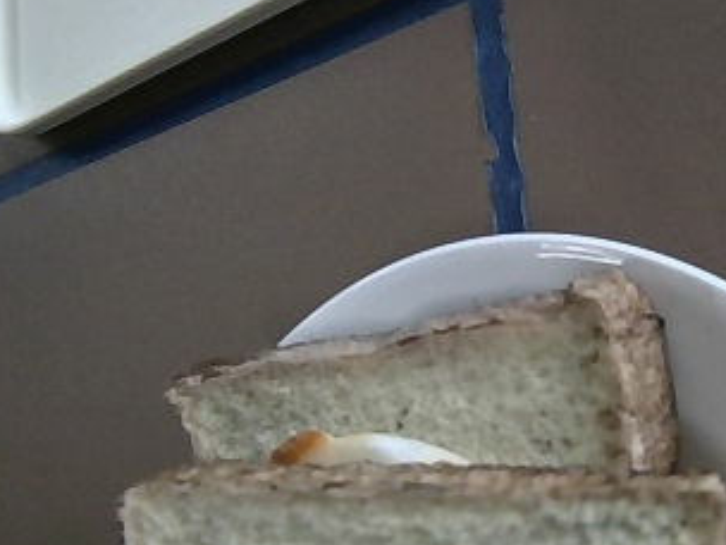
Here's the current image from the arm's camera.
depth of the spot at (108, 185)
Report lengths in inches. 13.9 in
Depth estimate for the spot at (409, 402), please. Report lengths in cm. 20.9 cm
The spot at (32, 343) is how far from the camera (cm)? 36.5 cm
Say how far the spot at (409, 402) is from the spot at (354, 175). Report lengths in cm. 9.2 cm
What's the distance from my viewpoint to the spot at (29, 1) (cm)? 39.3 cm
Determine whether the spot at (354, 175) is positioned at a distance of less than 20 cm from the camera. no
